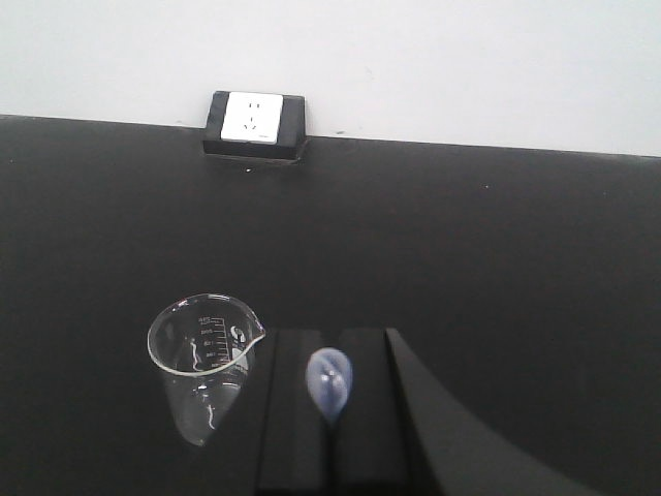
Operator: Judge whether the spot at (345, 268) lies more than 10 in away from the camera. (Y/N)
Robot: Y.
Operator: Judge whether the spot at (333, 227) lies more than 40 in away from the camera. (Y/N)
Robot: N.
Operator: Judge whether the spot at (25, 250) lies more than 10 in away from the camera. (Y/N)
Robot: Y.
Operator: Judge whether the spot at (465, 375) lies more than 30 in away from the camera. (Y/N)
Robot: N.
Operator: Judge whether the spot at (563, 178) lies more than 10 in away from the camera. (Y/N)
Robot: Y.
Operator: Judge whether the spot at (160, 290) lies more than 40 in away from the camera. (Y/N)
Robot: N.
